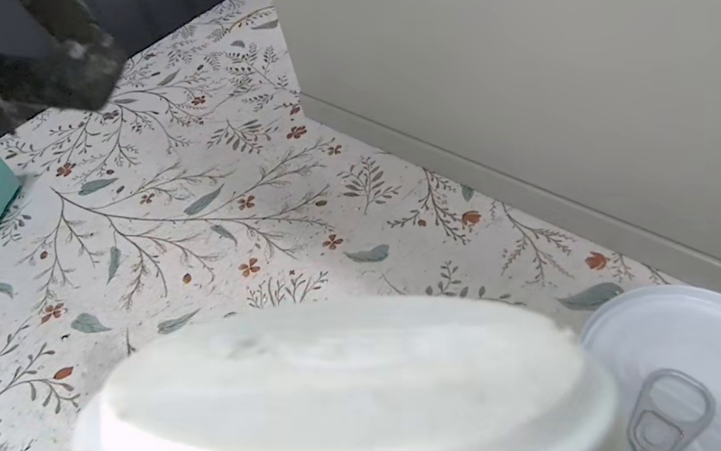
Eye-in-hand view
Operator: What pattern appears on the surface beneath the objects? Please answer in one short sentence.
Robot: The surface has a botanical pattern of branches, leaves and small flowers.
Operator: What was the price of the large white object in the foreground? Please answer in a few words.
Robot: The photo cannot tell.
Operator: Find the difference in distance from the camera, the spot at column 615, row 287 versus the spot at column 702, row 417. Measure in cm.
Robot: about 11.4cm
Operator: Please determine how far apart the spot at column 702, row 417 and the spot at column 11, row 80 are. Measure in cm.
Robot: about 21.6cm
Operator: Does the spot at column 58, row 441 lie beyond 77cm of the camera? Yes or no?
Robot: no
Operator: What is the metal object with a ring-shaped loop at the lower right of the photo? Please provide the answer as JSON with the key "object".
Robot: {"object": "pull tab"}
